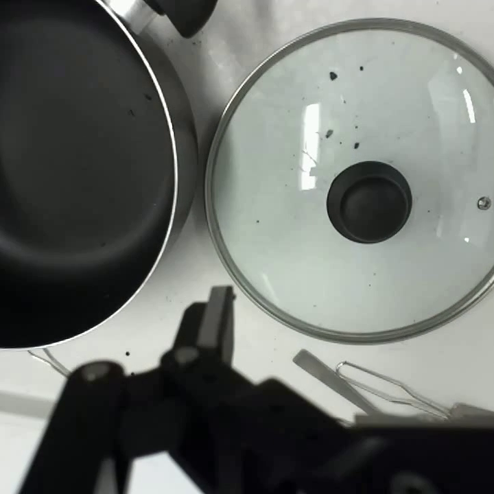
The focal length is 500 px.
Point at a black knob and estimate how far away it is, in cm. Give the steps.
Position in the image: (370, 191)
Edge pixels: (327, 202), (412, 202)
Apparent size = 412 - 327 = 85 px
Physical size: about 5.7 cm
Depth = focal length * physical size / apparent size = 500 * 5.7 / 85 = 33.5 cm
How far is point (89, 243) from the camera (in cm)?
42.8
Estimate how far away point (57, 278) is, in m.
0.42
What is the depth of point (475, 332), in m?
0.41
